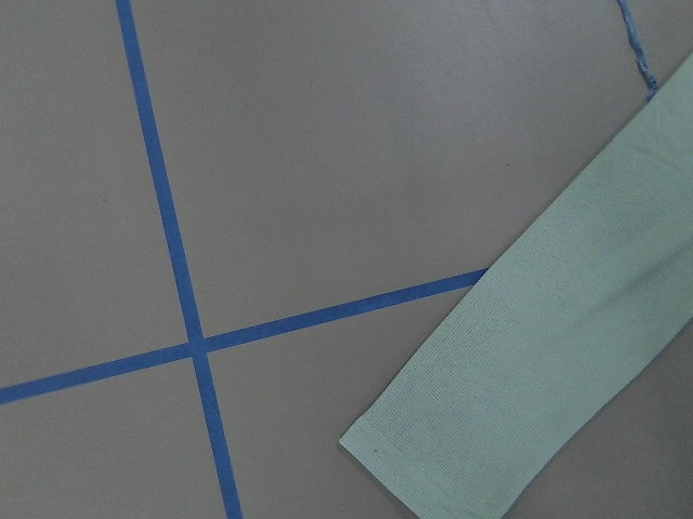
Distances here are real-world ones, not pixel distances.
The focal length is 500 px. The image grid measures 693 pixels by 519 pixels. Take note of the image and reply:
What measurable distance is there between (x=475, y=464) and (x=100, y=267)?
0.955ft

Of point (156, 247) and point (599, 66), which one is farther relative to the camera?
point (599, 66)

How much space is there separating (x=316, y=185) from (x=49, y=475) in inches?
10.16

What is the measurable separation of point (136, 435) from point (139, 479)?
28mm

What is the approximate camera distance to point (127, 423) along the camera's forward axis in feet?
1.073

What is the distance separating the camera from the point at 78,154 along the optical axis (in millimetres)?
345

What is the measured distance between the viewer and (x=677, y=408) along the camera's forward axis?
38.3 centimetres

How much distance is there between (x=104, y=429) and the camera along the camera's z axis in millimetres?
325

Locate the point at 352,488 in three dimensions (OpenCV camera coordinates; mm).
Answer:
(4, 154, 344)

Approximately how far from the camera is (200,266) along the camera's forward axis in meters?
0.347

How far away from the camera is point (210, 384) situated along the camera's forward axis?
0.338 m

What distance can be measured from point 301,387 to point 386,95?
0.225 metres

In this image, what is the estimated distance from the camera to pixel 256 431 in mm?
338

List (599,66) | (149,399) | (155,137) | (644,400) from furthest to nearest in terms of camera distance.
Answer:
(599,66) → (644,400) → (155,137) → (149,399)

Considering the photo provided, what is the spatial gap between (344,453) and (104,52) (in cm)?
32.9

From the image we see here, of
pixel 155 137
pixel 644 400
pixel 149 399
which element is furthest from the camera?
pixel 644 400

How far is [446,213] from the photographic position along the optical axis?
378 millimetres

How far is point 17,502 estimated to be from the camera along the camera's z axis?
1.026ft

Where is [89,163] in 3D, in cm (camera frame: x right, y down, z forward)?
(-17.7, -6.8, 34.5)

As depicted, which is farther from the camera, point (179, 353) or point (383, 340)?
point (383, 340)

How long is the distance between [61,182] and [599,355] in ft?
1.324

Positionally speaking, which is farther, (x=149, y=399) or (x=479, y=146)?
(x=479, y=146)

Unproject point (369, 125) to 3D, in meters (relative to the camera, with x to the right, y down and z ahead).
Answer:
(0.017, -0.103, 0.379)
